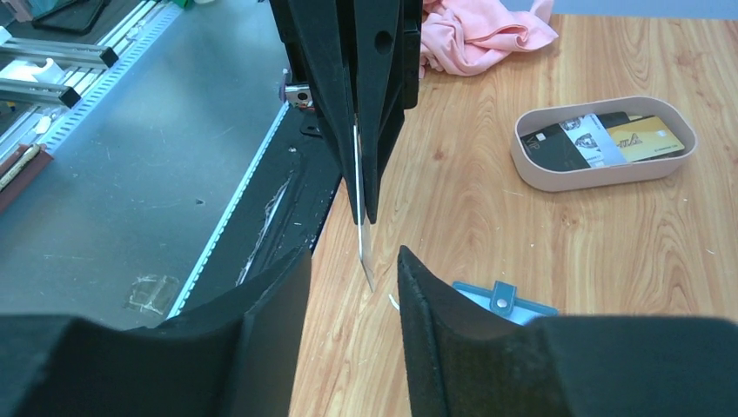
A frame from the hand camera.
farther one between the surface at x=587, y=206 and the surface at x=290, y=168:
The surface at x=290, y=168
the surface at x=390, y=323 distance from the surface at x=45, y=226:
18.8 inches
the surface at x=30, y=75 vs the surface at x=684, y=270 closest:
The surface at x=684, y=270
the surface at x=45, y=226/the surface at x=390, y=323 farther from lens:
The surface at x=45, y=226
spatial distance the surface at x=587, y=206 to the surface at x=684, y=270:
4.2 inches
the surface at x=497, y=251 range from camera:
16.2 inches
